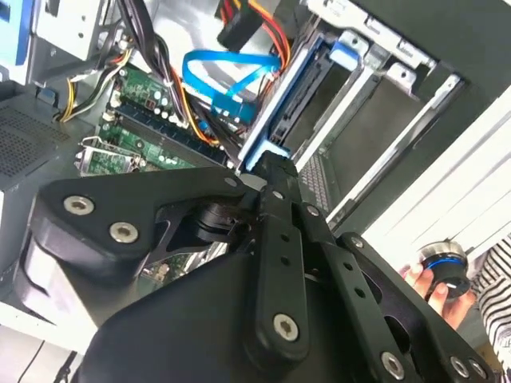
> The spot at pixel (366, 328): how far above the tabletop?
0.312 m
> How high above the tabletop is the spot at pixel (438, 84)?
0.169 m
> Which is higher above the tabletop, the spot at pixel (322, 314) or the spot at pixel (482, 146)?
the spot at pixel (322, 314)
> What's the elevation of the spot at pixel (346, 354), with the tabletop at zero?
0.315 m
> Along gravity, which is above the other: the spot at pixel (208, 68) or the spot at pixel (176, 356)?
the spot at pixel (176, 356)
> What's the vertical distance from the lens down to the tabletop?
0.359 m
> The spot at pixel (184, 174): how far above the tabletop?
0.270 m
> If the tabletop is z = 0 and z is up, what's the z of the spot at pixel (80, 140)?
0.038 m
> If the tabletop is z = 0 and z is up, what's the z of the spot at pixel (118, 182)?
0.288 m
